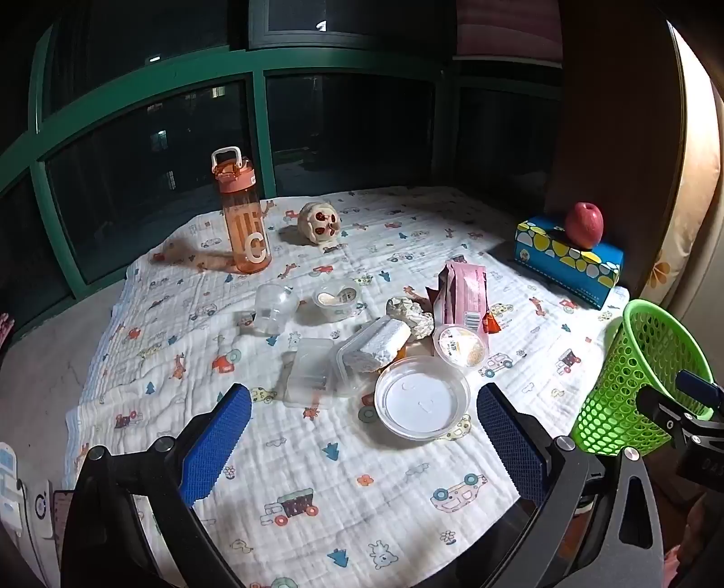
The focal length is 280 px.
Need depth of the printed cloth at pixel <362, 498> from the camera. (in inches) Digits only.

8.1

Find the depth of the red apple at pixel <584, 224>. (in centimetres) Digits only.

35.3

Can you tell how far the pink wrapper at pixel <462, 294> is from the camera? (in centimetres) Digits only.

34.0

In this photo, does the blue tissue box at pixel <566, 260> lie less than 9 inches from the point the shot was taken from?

No.

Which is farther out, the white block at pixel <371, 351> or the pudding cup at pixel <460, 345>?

pudding cup

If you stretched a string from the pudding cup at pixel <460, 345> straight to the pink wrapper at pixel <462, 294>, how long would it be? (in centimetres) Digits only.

7.1

